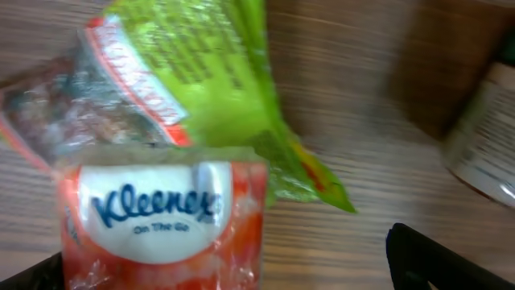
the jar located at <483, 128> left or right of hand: right
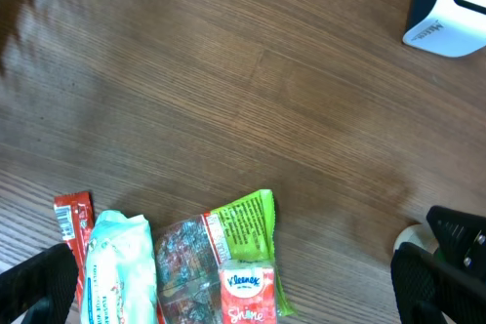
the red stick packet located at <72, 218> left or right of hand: left
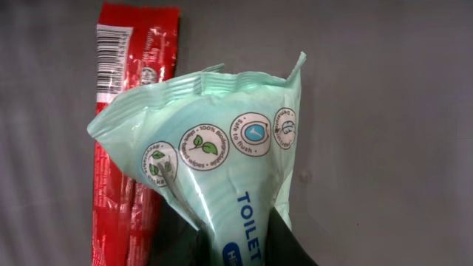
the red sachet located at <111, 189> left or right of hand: left
